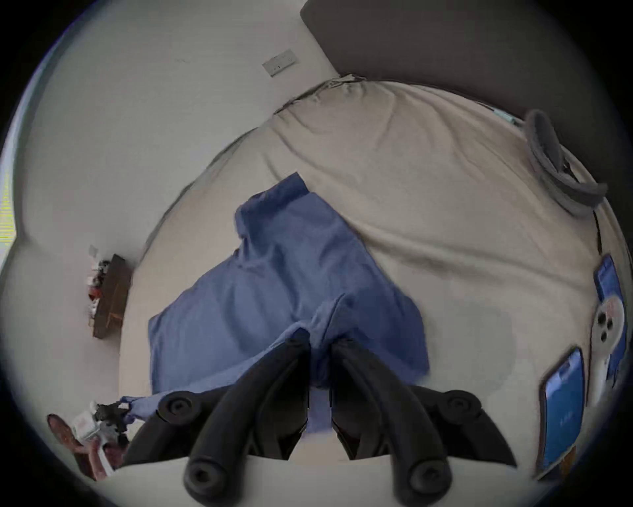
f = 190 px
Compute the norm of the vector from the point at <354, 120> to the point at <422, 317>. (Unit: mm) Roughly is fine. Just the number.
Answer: 472
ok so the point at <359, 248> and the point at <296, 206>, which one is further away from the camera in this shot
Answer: point at <296, 206>
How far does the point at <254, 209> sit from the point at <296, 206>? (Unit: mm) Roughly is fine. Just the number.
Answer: 76
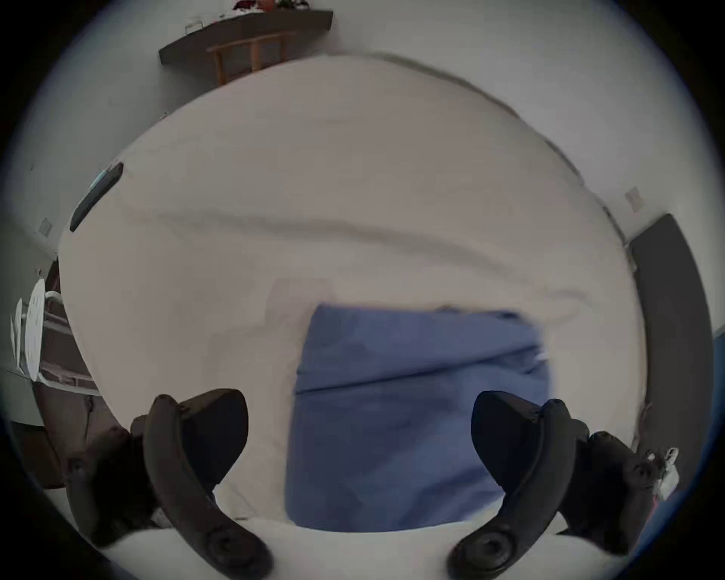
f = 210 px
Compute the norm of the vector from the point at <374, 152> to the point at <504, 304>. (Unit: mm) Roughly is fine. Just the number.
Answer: 247
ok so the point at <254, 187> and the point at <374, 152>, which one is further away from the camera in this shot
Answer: point at <374, 152>
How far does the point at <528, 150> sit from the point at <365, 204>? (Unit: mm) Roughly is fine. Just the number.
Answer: 666
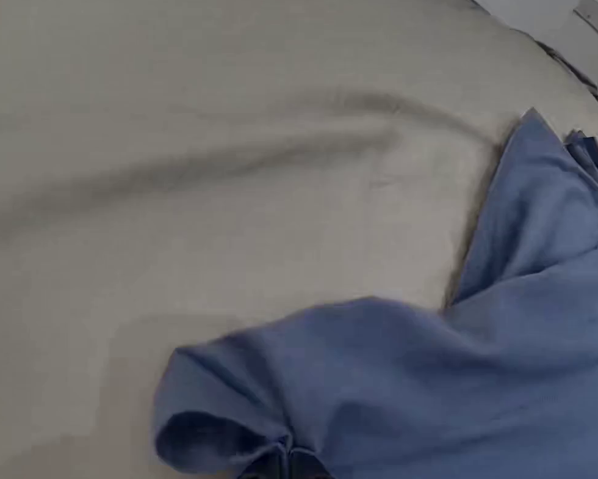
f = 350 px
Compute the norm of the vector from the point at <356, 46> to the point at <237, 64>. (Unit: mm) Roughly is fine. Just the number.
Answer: 114
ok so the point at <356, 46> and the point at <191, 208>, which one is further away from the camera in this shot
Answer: point at <356, 46>
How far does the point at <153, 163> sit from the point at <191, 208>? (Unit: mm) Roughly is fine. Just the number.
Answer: 30
